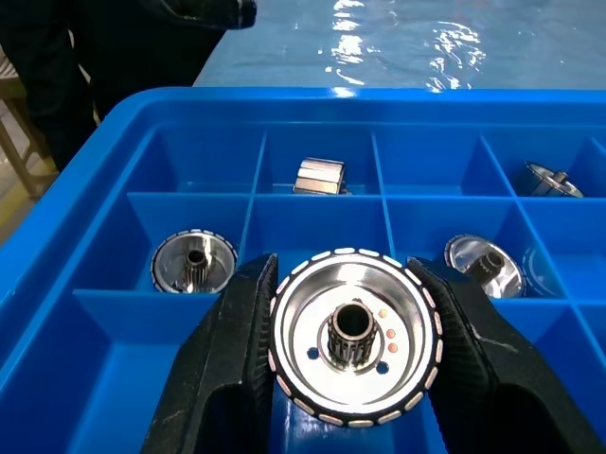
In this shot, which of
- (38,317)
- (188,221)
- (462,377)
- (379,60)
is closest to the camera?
(462,377)

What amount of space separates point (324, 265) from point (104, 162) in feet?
0.357

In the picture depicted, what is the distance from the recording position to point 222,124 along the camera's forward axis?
0.593 ft

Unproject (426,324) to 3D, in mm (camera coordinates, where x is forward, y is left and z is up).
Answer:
(75, -26, -19)

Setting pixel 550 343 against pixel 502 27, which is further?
pixel 502 27

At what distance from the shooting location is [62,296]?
115 mm

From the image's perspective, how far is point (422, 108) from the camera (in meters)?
0.173

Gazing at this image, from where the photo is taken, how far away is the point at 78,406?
12.0 centimetres

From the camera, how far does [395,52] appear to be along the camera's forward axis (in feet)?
1.172

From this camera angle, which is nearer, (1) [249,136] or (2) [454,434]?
(2) [454,434]

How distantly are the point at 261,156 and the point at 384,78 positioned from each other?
0.195m

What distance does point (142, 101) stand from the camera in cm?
17.5

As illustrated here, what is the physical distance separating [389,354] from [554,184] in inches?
5.71

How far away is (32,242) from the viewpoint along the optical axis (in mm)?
116

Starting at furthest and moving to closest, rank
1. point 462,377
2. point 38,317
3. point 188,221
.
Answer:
point 188,221, point 38,317, point 462,377

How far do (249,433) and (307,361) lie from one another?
19 millimetres

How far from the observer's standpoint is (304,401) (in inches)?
2.80

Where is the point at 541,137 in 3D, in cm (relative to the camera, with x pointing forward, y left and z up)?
(17.8, -11.7, 4.4)

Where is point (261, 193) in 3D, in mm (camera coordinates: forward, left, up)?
(170, 17, 16)

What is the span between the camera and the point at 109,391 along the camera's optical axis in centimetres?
12.9

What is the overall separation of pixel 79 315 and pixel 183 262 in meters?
0.040

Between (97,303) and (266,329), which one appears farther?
(97,303)

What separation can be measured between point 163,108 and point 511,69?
0.310 meters
